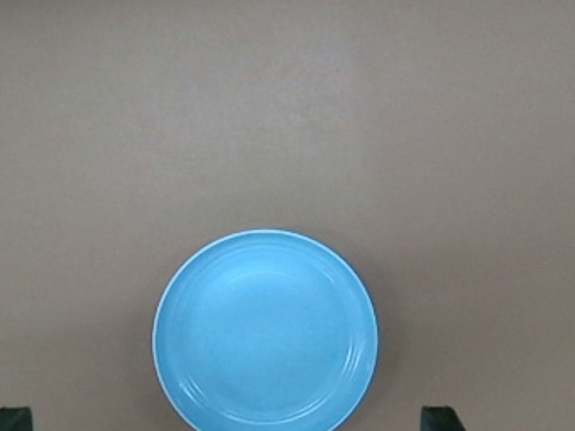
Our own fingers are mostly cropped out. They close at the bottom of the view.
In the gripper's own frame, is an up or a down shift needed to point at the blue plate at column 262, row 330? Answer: down
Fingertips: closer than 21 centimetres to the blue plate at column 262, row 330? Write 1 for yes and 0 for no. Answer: 0
